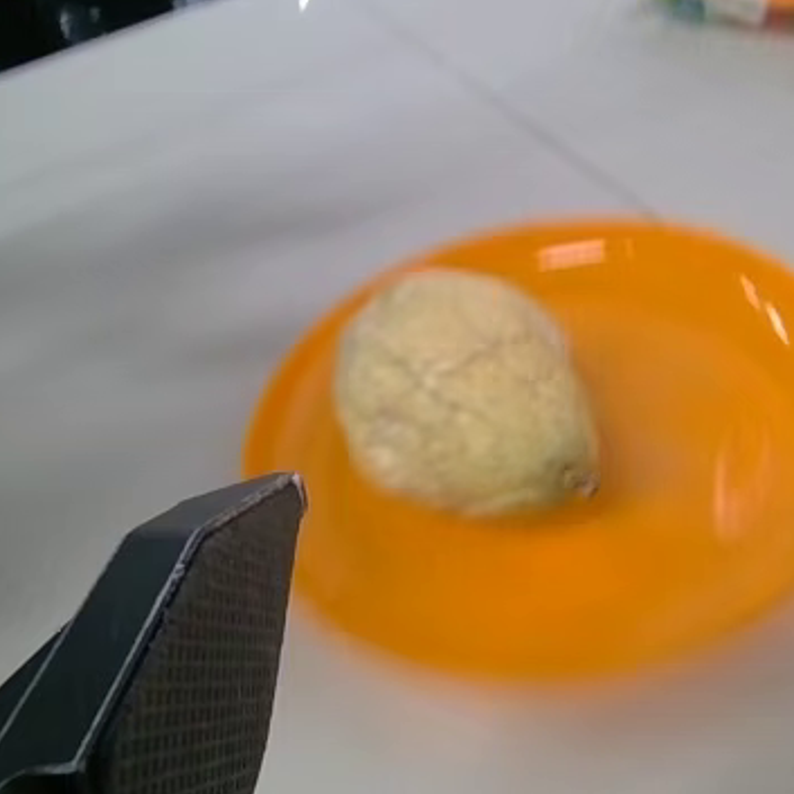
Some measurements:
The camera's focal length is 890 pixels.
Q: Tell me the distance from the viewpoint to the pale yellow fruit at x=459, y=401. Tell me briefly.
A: The distance between the lens and the pale yellow fruit at x=459, y=401 is 25.4 centimeters.
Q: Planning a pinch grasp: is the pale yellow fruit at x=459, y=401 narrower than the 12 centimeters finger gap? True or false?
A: true
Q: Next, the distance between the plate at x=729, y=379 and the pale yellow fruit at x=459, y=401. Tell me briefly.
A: Between the plate at x=729, y=379 and the pale yellow fruit at x=459, y=401, the distance is 10.0 centimeters.
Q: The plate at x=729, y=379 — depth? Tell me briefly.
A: The plate at x=729, y=379 lies at roughly 29.7 centimeters from the camera.
